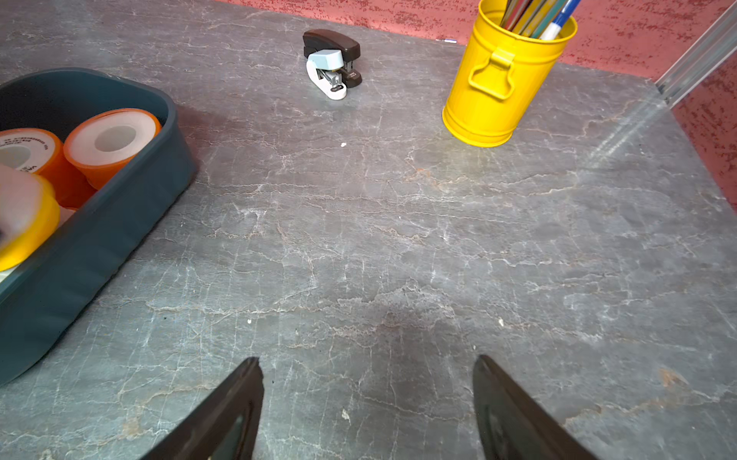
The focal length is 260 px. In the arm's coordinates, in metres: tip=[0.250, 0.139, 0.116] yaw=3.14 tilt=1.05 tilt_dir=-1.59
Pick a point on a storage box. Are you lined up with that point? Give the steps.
Storage box: pixel (100, 239)
Where the gripper would land, going straight down: (360, 390)
Error right in the picture ~ -0.189 m
Error up in the picture ~ 0.083 m
Picture right, in the arm's axes = (cos(yaw), sin(yaw)) = (cos(3.14), sin(3.14)) = (-1.000, 0.002)
Picture up, in the arm's axes = (-sin(yaw), cos(yaw)) = (-0.002, -1.000)
Move = error right * picture right + error up * picture up = -0.189 * (-1.000, 0.002) + 0.083 * (-0.002, -1.000) = (0.189, -0.083) m
Target = tip + move = (0.250, 0.139) + (0.189, -0.083) = (0.439, 0.056) m
Length of the move = sqrt(0.189**2 + (-0.083)**2) = 0.206 m
Lined up (within 0.02 m)? 0.206 >= 0.02, so no
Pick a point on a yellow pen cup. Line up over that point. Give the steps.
Yellow pen cup: pixel (503, 79)
Where the gripper would land, going straight down: (360, 390)
Error right in the picture ~ 0.134 m
Error up in the picture ~ 0.241 m
Picture right, in the arm's axes = (cos(yaw), sin(yaw)) = (cos(3.14), sin(3.14)) = (-1.000, 0.002)
Picture up, in the arm's axes = (-sin(yaw), cos(yaw)) = (-0.002, -1.000)
Move = error right * picture right + error up * picture up = 0.134 * (-1.000, 0.002) + 0.241 * (-0.002, -1.000) = (-0.134, -0.241) m
Target = tip + move = (0.250, 0.139) + (-0.134, -0.241) = (0.116, -0.102) m
Length of the move = sqrt((-0.134)**2 + (-0.241)**2) = 0.276 m
Lined up before moving (within 0.02 m)? 0.276 >= 0.02, so no
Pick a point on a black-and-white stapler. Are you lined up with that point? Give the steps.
Black-and-white stapler: pixel (342, 41)
Where the gripper would land, going straight down: (360, 390)
Error right in the picture ~ -0.031 m
Error up in the picture ~ 0.360 m
Picture right, in the arm's axes = (cos(yaw), sin(yaw)) = (cos(3.14), sin(3.14)) = (-1.000, 0.002)
Picture up, in the arm's axes = (-sin(yaw), cos(yaw)) = (-0.002, -1.000)
Move = error right * picture right + error up * picture up = -0.031 * (-1.000, 0.002) + 0.360 * (-0.002, -1.000) = (0.030, -0.360) m
Target = tip + move = (0.250, 0.139) + (0.030, -0.360) = (0.280, -0.221) m
Length of the move = sqrt(0.030**2 + (-0.360)**2) = 0.361 m
Lined up (within 0.02 m)? 0.361 >= 0.02, so no
